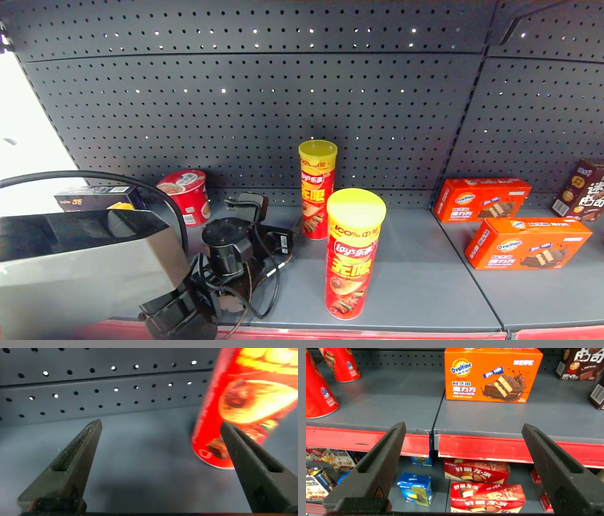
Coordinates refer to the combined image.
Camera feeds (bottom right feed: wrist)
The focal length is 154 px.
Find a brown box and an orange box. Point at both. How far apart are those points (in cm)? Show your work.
Brown box: pixel (580, 364), depth: about 37.4 cm
Orange box: pixel (493, 374), depth: about 28.1 cm
Offset in the image plane: about 24.5 cm
Depth offset = 37.4 - 28.1 = 9.3 cm
Total distance = sqrt(offset in the image plane^2 + depth offset^2) = sqrt(24.5^2 + 9.3^2) = 26.2 cm
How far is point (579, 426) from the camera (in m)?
0.261
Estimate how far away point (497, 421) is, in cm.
27.4
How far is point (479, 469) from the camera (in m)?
0.539
